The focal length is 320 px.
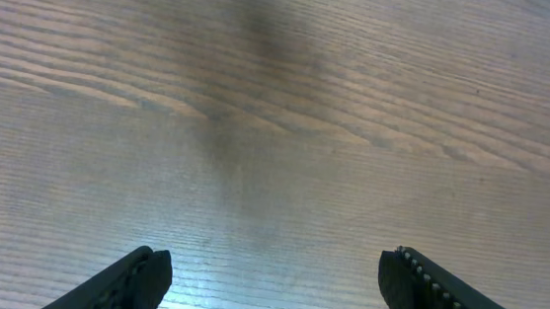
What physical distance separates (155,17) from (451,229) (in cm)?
35.8

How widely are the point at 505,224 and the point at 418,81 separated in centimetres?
17.8

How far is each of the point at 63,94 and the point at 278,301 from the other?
262mm

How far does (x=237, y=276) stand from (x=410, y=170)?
0.20 m

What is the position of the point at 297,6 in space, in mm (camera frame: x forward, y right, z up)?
(325, 23, 151)

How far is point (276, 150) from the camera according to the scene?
30.2 centimetres

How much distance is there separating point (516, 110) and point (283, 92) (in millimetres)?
268

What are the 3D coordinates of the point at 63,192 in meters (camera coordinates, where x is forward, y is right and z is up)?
(0.267, -0.176, -0.031)

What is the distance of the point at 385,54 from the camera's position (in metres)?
0.34

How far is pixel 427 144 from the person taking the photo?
331mm

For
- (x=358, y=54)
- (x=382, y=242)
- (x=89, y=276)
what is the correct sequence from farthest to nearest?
(x=358, y=54)
(x=382, y=242)
(x=89, y=276)

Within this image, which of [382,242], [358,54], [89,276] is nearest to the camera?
[89,276]

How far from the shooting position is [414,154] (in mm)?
327

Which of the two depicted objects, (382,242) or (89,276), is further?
(382,242)

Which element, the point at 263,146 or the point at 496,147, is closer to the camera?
the point at 263,146

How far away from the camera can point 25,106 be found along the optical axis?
0.27 metres

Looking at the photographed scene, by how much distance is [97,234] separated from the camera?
10.53 inches

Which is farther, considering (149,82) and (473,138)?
(473,138)

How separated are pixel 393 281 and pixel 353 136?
0.23 m

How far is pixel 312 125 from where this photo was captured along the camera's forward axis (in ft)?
1.02

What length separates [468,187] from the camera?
33.3 centimetres

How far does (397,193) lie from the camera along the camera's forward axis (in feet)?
1.04

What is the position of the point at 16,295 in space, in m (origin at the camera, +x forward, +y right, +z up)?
(0.252, -0.204, -0.111)
